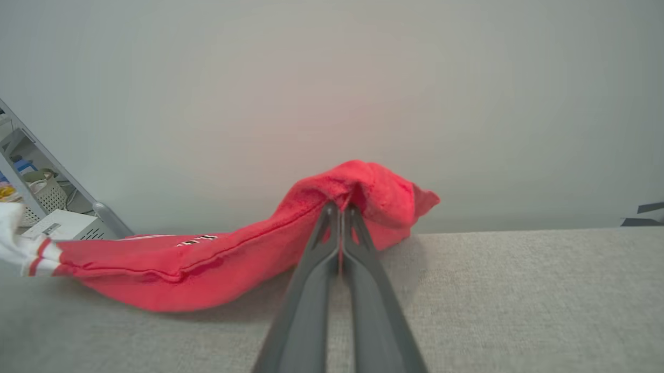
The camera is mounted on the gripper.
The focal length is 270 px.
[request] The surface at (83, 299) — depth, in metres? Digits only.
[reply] 0.250
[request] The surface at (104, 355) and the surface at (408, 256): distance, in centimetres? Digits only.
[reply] 26.6
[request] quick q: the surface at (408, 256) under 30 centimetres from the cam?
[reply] yes
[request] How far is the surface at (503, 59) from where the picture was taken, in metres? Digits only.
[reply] 0.274
